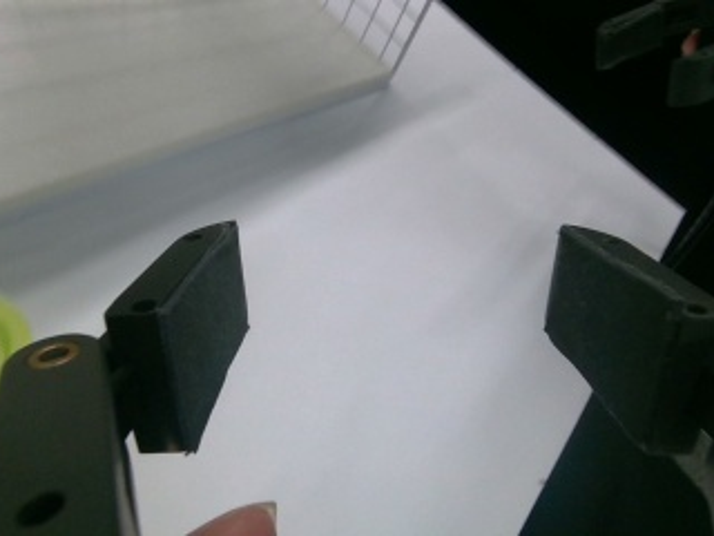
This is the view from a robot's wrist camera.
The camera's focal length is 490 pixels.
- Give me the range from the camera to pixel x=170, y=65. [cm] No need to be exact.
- 34 cm
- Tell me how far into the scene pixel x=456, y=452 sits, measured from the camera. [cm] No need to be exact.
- 27 cm
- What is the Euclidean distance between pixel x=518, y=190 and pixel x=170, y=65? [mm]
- 304 mm
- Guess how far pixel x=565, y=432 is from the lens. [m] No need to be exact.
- 0.30 m
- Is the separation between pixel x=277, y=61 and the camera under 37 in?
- Yes
